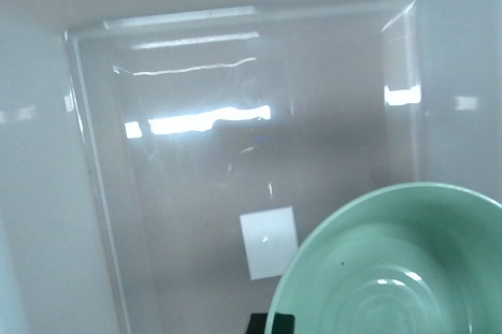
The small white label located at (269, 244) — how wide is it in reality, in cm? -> Roughly 3.6 centimetres.
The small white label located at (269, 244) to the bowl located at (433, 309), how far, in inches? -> Roughly 5.0 inches.
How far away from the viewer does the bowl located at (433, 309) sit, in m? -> Roughly 0.191 metres.
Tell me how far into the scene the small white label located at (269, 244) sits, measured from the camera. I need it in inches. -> Roughly 11.2 inches.
